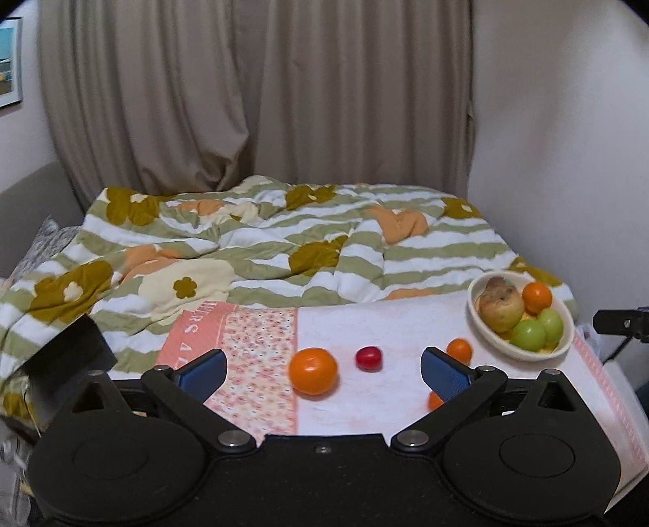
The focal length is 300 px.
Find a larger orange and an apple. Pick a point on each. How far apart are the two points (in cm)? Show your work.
Larger orange: pixel (314, 367), depth ~ 33.0 cm
Apple: pixel (528, 333), depth ~ 34.2 cm
Gap in the image plane ~ 29.1 cm
Depth gap = 34.2 - 33.0 = 1.2 cm
Distance = sqrt(gap in the image plane**2 + depth gap**2) = sqrt(29.1**2 + 1.2**2) = 29.1 cm
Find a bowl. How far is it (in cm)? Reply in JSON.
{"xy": [501, 346], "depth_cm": 35.7}
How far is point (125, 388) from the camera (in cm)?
8.3
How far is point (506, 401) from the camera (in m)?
0.085
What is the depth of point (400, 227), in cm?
99.4
